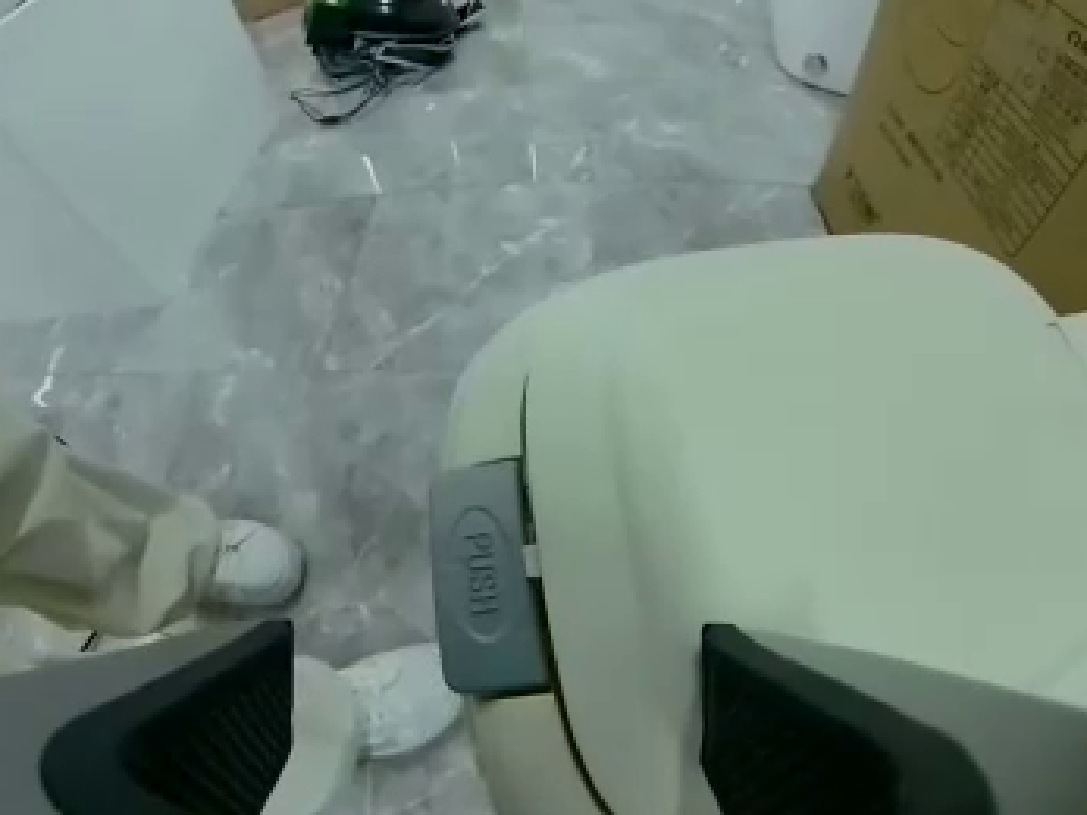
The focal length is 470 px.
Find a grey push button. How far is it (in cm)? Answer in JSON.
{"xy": [480, 578], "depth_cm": 12.1}
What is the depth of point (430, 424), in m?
0.606
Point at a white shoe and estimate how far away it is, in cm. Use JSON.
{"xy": [249, 565], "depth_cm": 48.6}
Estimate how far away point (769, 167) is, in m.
0.747
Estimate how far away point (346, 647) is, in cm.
49.1
